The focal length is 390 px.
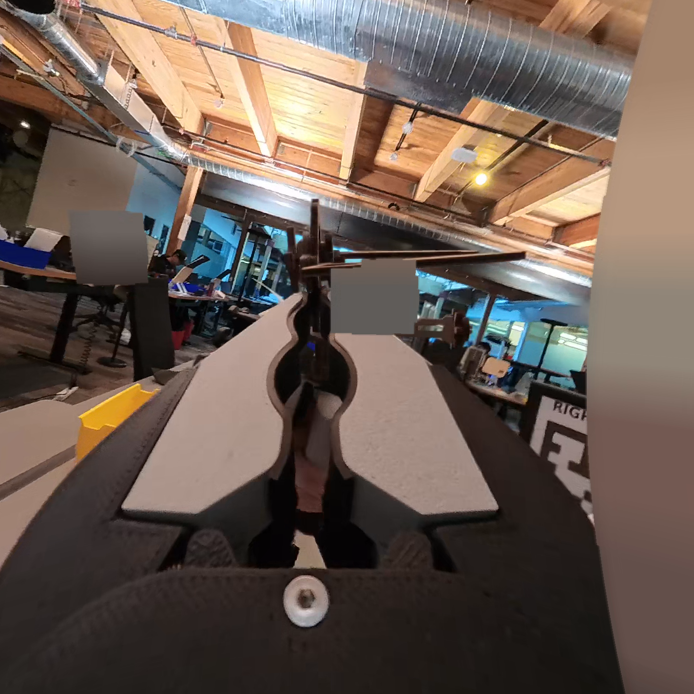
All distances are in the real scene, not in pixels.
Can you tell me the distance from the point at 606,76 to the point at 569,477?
2.435 metres

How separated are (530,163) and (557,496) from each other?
571.0cm

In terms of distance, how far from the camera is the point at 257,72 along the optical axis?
166.16 inches

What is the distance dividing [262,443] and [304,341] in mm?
58

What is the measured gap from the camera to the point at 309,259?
0.457ft

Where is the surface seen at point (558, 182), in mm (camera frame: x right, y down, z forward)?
(2371, -1897, 4594)

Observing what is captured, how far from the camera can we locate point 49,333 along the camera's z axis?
382.7cm

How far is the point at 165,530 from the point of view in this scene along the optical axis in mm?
62

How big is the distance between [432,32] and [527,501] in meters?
2.711

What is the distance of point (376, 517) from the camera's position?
0.071 meters

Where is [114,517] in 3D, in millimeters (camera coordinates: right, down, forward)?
(-38, 28, 63)

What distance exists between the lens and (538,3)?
2.674 metres

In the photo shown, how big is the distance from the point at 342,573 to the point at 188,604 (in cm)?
2.0

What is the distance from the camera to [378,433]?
0.080 meters

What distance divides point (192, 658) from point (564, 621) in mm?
47

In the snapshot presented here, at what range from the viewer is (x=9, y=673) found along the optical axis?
0.044 m

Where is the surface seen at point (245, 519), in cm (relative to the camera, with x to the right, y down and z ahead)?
(-1.8, 3.0, 7.0)

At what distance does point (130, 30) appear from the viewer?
3.690m
